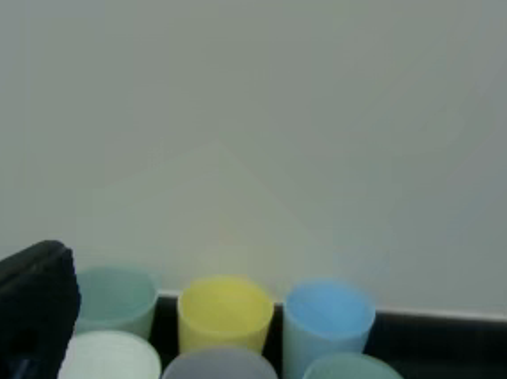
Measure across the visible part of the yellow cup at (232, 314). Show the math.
Actual size: about 7.5 cm
Endpoints: (178, 314), (271, 314)
Size in the image = 271 - 178 = 93 px
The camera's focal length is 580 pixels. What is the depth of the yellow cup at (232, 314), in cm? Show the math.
Distance from the camera = focal length * actual size / size in the image = 580 * 7.5 / 93 = 46.8 cm
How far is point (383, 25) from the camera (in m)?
0.45
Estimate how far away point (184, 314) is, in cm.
45.9
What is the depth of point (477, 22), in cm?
45.7
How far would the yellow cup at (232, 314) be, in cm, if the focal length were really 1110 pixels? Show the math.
Distance from the camera = focal length * actual size / size in the image = 1110 * 7.5 / 93 = 89.5 cm
